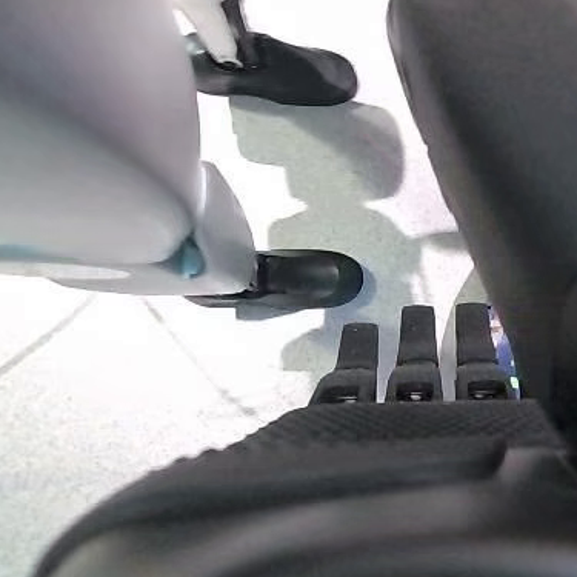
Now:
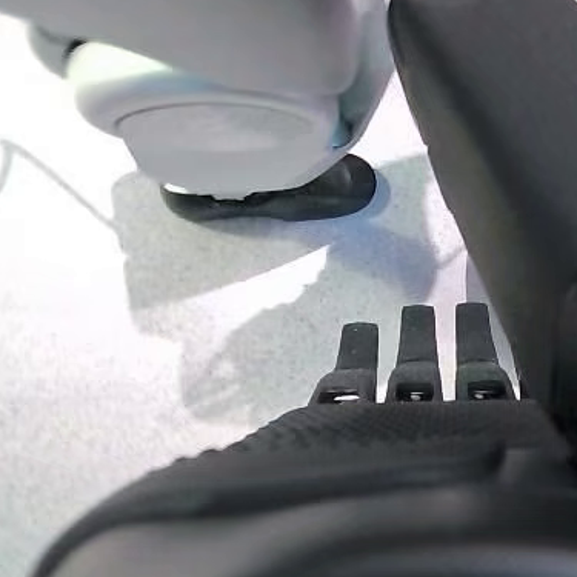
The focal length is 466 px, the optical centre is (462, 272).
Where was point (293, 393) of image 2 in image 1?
hidden
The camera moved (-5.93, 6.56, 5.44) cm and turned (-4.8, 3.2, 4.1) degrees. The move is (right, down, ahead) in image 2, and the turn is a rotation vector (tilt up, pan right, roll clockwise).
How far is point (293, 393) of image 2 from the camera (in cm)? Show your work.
In image 1: hidden, so can't triangulate
Depth by eye ~ 46.3 cm
